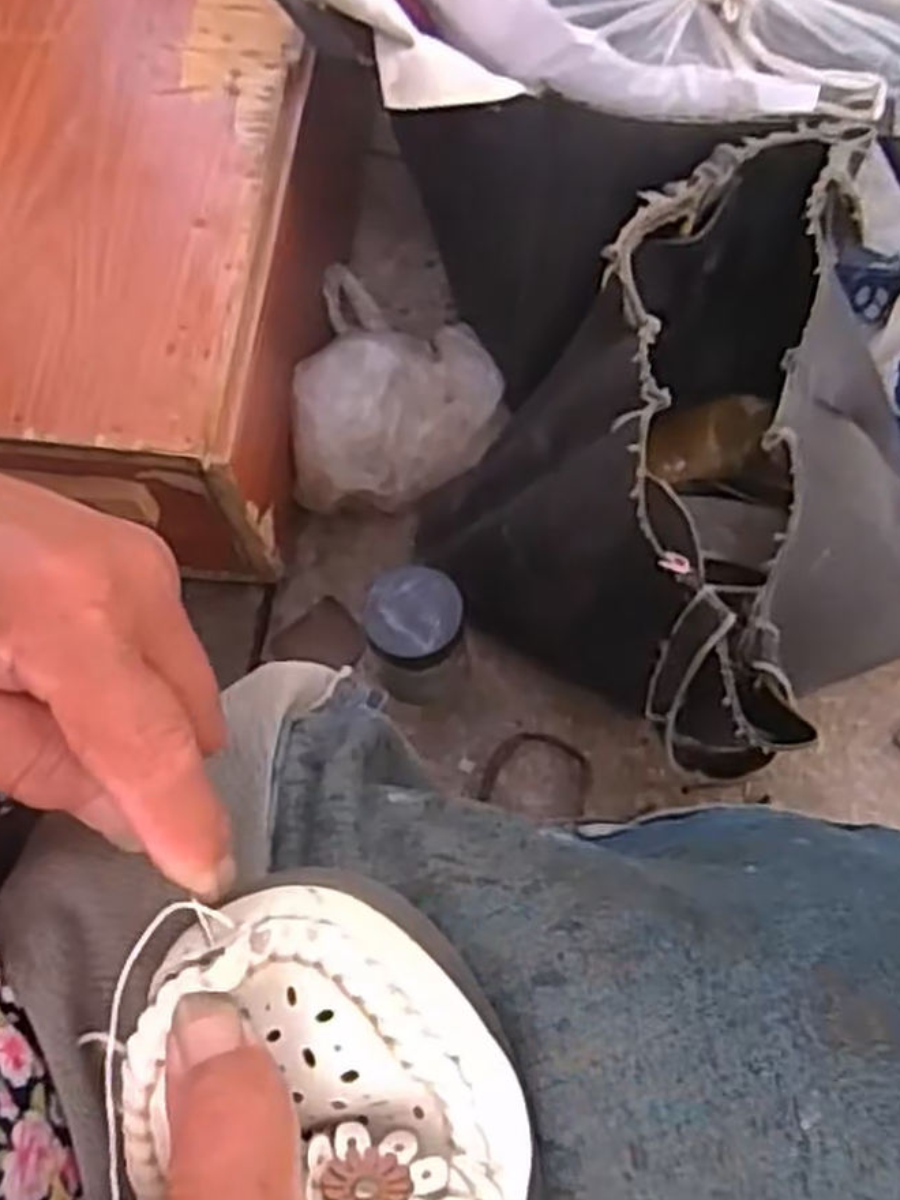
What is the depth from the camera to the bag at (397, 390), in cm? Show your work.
Edge pixels: (340, 264), (340, 513)
Real size parallel to the image plane ≈ 17.4 cm
Size in the image = 513 − 264 = 249 px
Focal length ≈ 1060 px
Distance = focal length × real size ÷ size in the image = 1060 × 17.4 ÷ 249 = 74.1 cm
